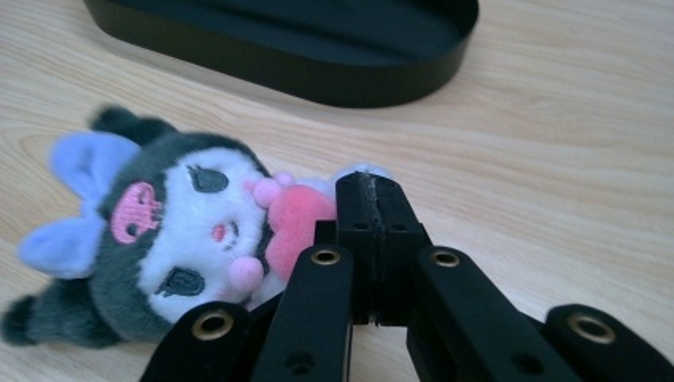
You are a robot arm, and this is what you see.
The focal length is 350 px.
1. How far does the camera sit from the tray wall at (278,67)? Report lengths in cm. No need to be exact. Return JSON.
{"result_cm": 20}
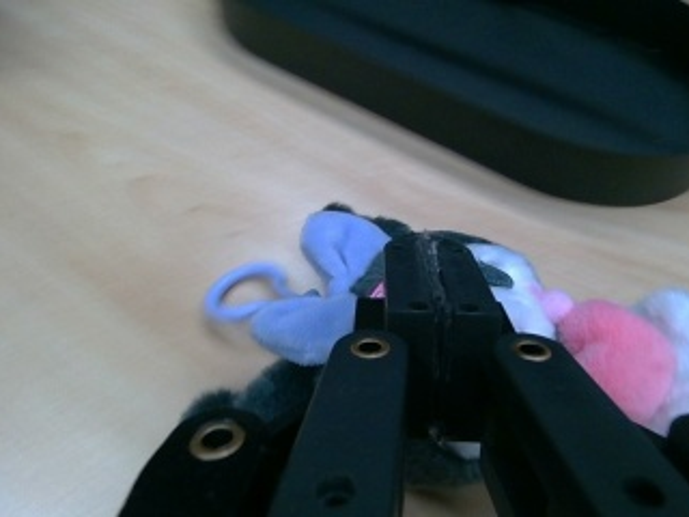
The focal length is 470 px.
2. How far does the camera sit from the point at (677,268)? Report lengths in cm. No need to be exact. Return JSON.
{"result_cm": 17}
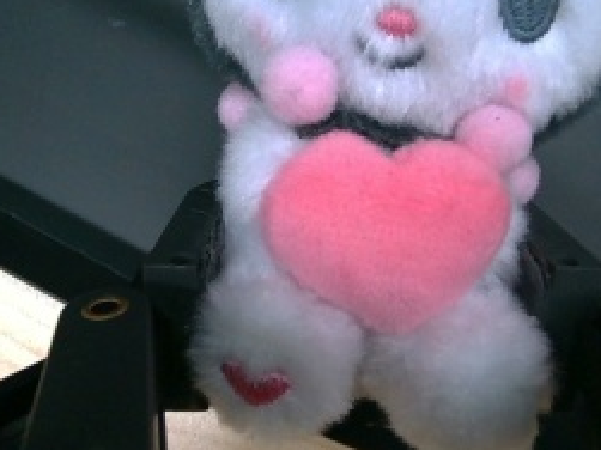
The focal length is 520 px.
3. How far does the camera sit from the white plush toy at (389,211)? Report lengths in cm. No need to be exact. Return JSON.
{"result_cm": 7}
